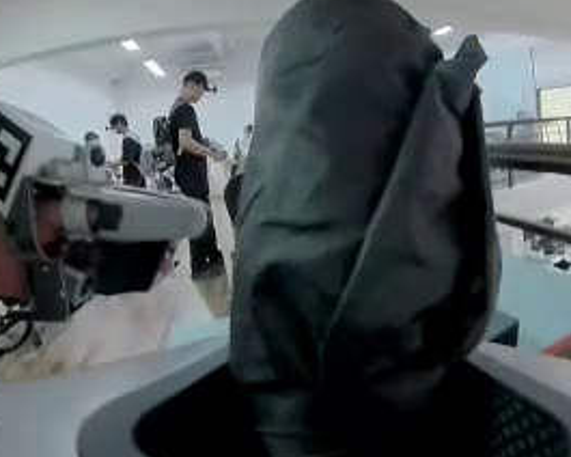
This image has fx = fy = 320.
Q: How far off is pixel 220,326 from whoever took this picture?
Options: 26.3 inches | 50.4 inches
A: 26.3 inches
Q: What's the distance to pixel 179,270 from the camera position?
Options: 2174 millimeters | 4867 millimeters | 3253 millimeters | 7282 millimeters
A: 3253 millimeters
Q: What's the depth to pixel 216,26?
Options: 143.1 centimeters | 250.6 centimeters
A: 250.6 centimeters
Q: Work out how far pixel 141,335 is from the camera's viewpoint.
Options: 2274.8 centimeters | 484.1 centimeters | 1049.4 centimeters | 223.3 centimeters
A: 223.3 centimeters
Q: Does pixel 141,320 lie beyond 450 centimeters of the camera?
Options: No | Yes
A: No
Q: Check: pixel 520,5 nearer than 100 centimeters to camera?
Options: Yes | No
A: No
